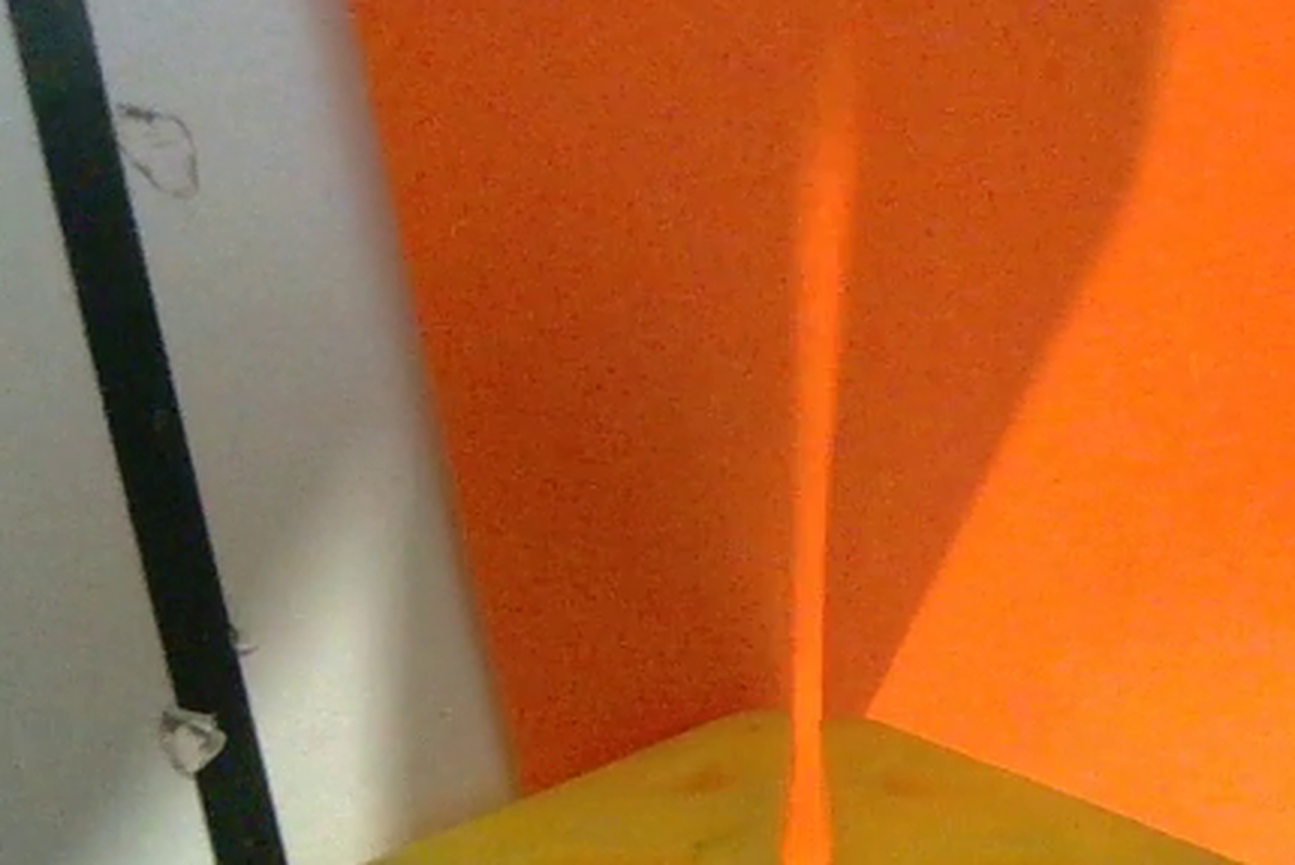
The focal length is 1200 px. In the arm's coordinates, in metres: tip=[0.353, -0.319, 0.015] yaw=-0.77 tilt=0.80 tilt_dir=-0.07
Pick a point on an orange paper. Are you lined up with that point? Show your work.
Orange paper: at (898, 311)
Going straight down, the gripper lands at: (781, 767)
Offset right in the image ≈ 0.012 m
Offset up in the image ≈ 0.037 m
Image right, in the arm's axes = (cos(yaw), sin(yaw)) = (cos(-0.77), sin(-0.77)) = (0.718, -0.696)
Image up, in the arm's axes = (-sin(yaw), cos(yaw)) = (0.696, 0.718)
Move = offset right × image right + offset up × image up = 0.012 × (0.718, -0.696) + 0.037 × (0.696, 0.718) = (0.034, 0.018) m
New position = tip + move = (0.353, -0.319) + (0.034, 0.018) = (0.387, -0.301) m
Distance to move = √(0.034² + 0.018²) = 0.038 m
Lined up (within 0.02 m)? 0.038 ≥ 0.02, so no
